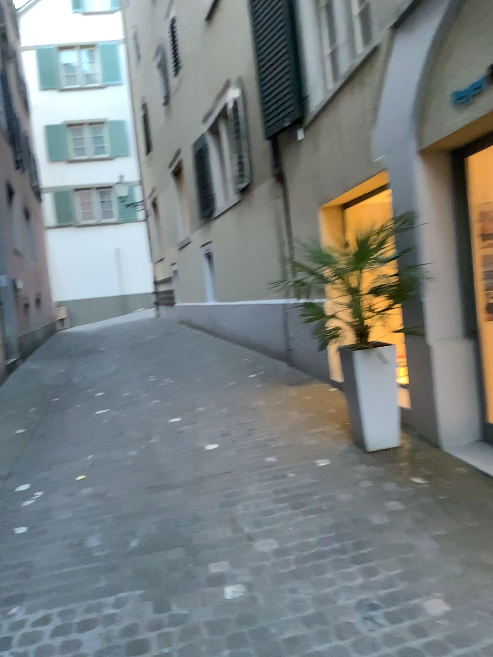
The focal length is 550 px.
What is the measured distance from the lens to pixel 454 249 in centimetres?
367

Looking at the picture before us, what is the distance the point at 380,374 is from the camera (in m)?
3.67

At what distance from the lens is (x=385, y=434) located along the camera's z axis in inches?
146

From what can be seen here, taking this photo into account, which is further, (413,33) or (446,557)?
(413,33)

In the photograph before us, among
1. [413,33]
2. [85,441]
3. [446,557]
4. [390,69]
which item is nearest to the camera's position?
[446,557]

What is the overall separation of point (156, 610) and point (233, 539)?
60cm

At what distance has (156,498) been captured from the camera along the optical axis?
331 cm

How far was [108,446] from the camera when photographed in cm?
436

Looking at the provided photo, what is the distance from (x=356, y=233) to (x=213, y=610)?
106 inches

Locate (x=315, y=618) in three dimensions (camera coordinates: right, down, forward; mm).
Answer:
(268, 1132, 2082)

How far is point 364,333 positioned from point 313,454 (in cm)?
91

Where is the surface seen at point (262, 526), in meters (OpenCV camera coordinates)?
(0.09, 1.06, 2.84)

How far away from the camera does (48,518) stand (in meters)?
3.17

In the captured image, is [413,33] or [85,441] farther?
[85,441]

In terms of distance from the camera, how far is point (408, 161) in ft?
12.0

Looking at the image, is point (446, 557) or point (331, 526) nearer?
point (446, 557)

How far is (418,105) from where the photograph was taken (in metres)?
3.44

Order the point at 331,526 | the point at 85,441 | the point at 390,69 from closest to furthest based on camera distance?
1. the point at 331,526
2. the point at 390,69
3. the point at 85,441

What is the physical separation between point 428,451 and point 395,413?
328mm

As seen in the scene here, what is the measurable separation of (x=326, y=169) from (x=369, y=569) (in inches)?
132

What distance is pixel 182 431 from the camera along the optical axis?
461cm

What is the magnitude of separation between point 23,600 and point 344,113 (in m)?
3.90

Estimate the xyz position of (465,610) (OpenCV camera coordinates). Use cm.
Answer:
(81, 107, 203)
